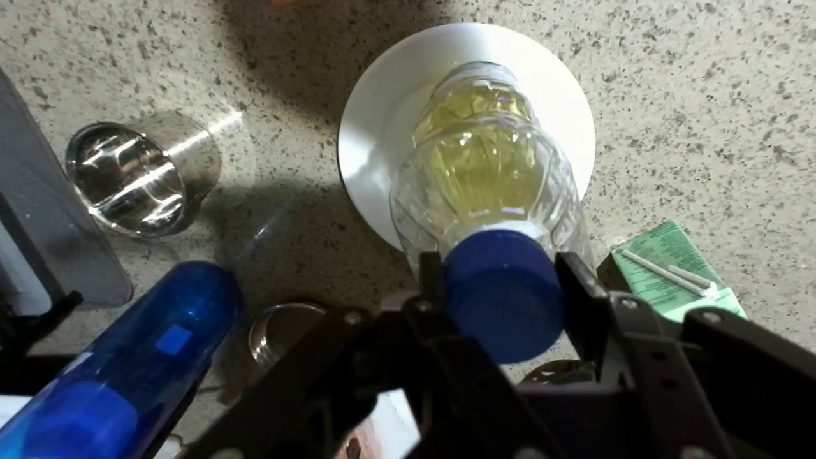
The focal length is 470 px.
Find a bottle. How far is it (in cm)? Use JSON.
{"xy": [97, 415], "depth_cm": 36.1}
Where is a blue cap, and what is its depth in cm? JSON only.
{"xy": [502, 294], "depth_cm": 14.7}
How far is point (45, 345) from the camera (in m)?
0.627
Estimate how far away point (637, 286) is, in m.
0.399
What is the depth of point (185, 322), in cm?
46.0
